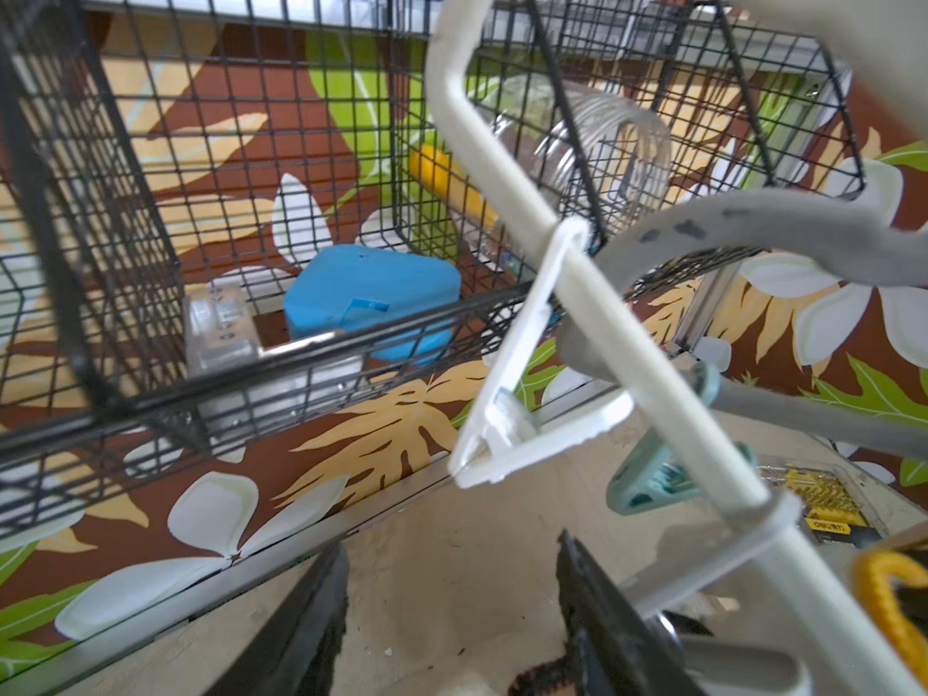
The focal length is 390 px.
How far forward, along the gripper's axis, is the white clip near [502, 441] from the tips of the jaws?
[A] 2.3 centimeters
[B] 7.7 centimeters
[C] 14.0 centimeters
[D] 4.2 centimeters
[A]
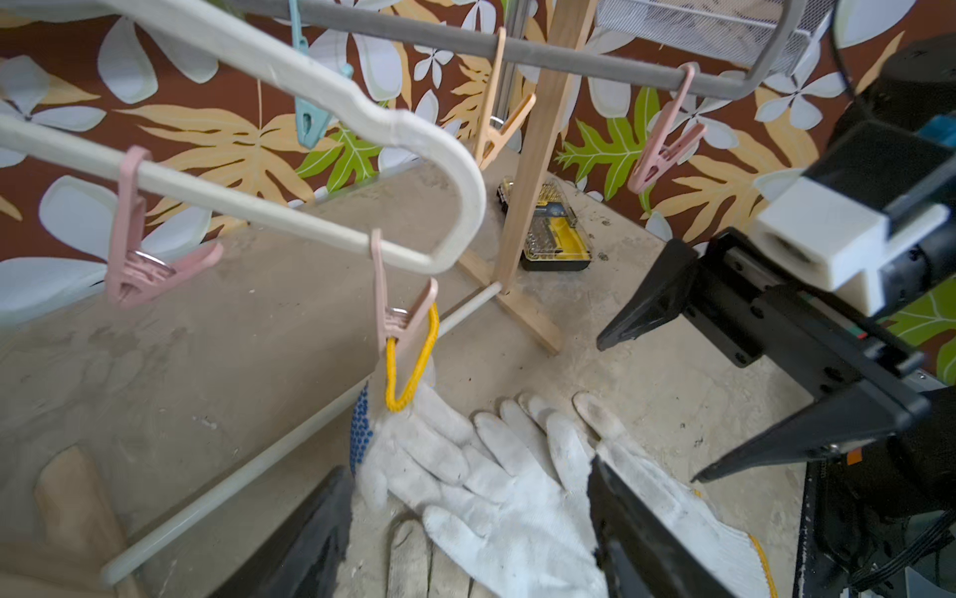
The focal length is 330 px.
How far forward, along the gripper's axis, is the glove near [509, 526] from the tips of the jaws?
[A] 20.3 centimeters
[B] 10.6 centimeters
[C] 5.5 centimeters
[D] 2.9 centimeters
[B]
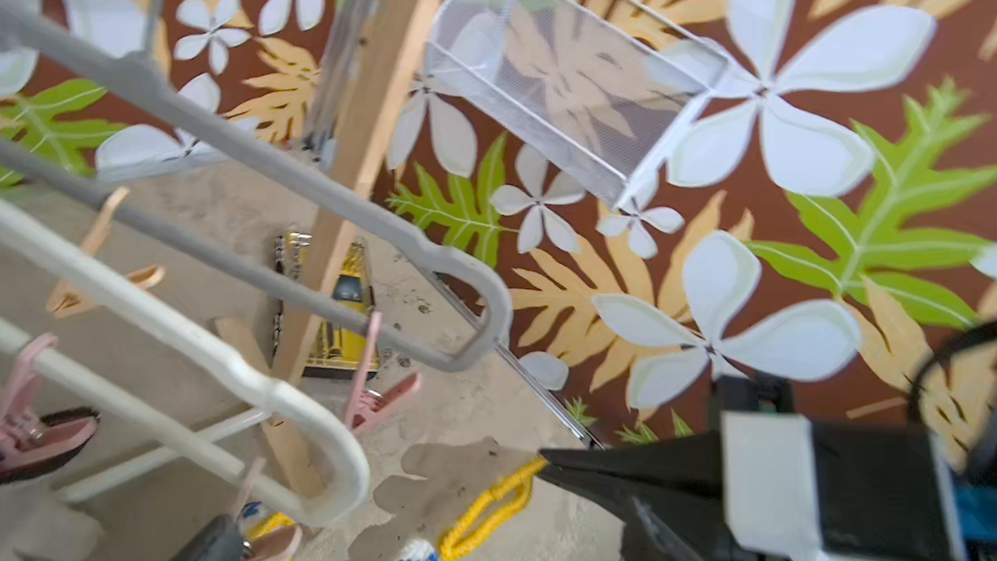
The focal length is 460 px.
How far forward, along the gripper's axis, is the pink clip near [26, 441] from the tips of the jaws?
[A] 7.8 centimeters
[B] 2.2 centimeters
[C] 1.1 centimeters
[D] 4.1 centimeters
[A]
